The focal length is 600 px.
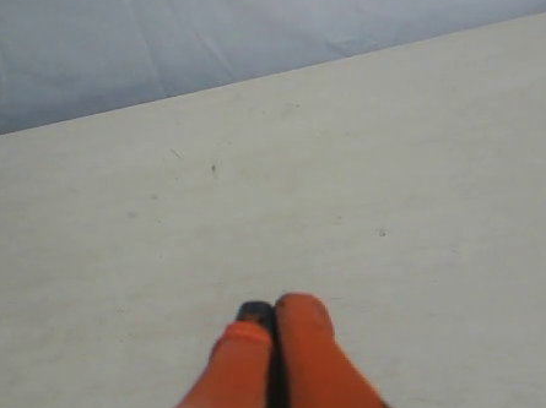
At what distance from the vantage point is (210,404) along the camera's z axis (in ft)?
0.26

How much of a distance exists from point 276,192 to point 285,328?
36.4 cm

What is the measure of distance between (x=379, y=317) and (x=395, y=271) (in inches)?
1.52

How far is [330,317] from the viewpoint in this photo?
358 millimetres

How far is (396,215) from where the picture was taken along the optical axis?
16.57 inches

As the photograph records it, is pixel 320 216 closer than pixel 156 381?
No

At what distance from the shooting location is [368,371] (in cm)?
32.3

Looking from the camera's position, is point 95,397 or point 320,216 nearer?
point 95,397

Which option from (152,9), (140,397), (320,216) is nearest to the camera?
(140,397)

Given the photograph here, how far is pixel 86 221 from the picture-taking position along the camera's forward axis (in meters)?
0.48

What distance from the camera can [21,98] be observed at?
664 mm

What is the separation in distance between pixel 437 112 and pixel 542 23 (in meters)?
0.20

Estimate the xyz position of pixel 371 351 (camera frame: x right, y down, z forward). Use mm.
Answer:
(53, 80, 334)

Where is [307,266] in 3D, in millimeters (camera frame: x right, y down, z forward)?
(22, 41, 396)

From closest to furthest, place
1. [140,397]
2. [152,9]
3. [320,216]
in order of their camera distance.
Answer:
[140,397] < [320,216] < [152,9]

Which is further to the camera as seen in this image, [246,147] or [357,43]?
[357,43]

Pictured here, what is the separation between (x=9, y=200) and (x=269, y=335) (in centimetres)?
48.9

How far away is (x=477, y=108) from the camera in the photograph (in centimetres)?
51.2

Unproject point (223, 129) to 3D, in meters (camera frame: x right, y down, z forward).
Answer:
(-0.046, -0.070, 0.565)

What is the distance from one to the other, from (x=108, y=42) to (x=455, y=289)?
0.45m

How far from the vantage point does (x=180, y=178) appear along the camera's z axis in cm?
51.1

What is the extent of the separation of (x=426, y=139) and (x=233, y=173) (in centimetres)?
16.0

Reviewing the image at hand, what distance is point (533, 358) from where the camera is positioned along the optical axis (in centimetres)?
31.2
